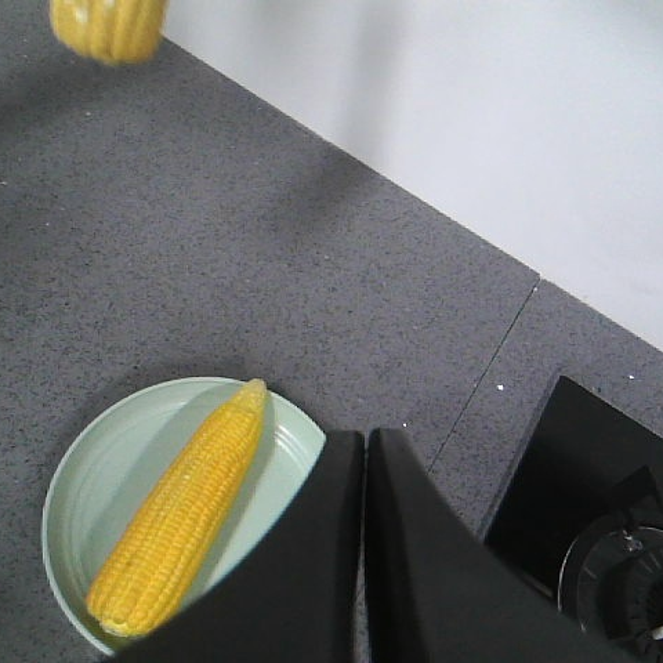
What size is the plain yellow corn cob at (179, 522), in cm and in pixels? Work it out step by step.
Actual size ~ 17.8 cm
Edge pixels: (112, 632), (264, 385)
Apparent size = sqrt((264 - 112)**2 + (632 - 385)**2) = 290 px
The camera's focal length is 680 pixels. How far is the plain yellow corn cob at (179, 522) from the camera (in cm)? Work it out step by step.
Depth = focal length * actual size / apparent size = 680 * 17.8 / 290 = 41.7 cm
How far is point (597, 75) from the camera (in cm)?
54.5
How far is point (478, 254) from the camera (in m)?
0.693
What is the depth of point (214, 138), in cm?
68.0
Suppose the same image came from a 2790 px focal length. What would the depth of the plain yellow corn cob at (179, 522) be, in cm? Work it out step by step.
Depth = focal length * actual size / apparent size = 2790 * 17.8 / 290 = 171.2 cm
